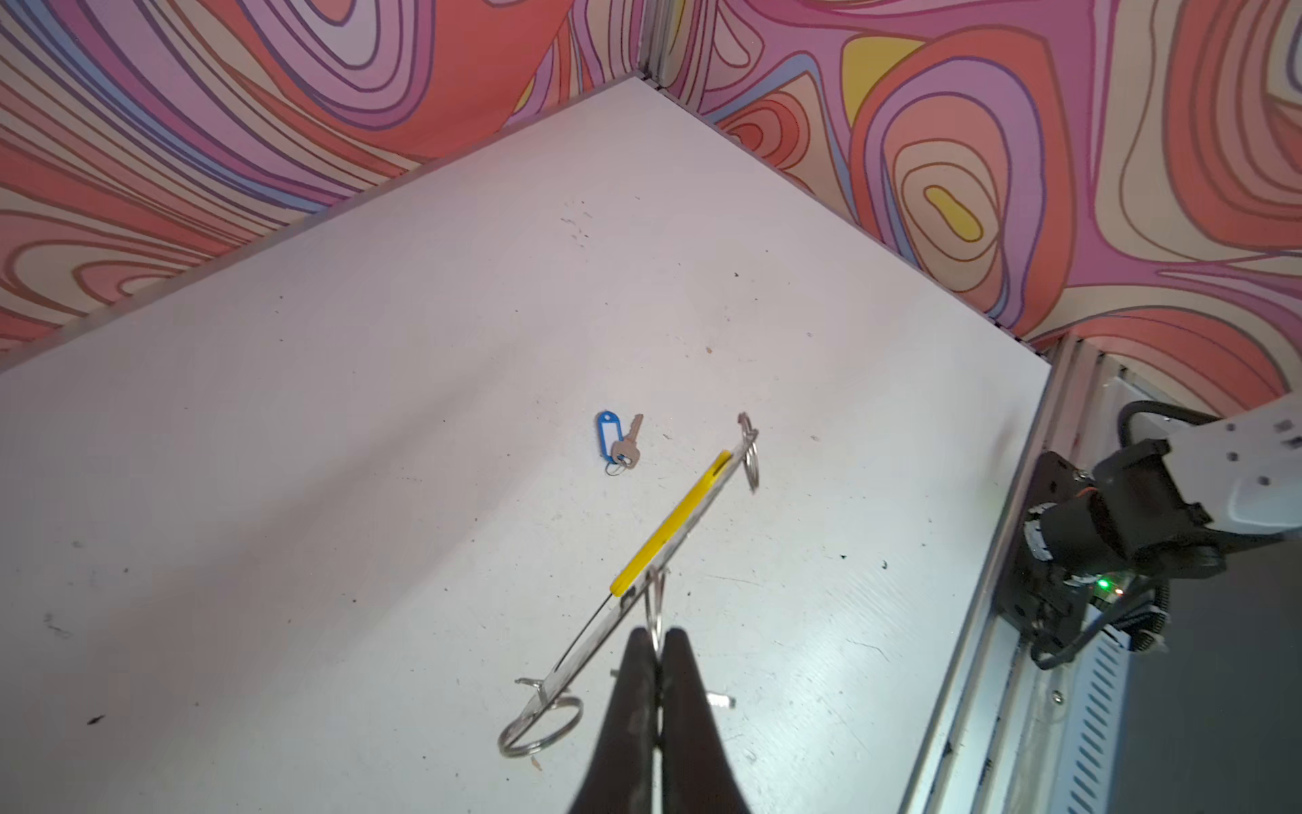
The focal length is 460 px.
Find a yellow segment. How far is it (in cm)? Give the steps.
Pixel: (960, 218)
Endpoints: (929, 186), (978, 239)
Size in the image = sqrt((978 - 929)^2 + (239 - 186)^2) = 72 px
Physical size: about 9.4 cm
Depth = focal length * physical size / size in the image = 460 * 9.4 / 72 = 60.1 cm
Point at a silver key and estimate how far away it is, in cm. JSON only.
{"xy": [626, 453], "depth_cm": 41.4}
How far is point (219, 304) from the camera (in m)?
0.416
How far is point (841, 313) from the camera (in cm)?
54.9
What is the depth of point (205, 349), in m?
0.394
